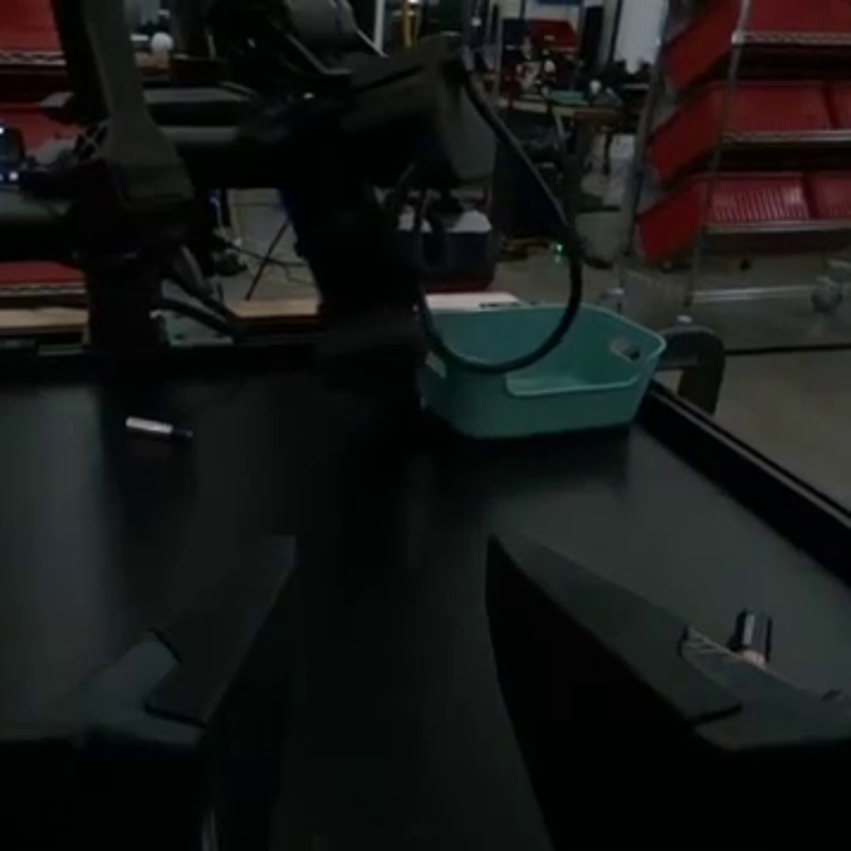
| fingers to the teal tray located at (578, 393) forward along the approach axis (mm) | 382 |
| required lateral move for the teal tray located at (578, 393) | right |
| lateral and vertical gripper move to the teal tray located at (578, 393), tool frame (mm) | 160 right, 98 down |
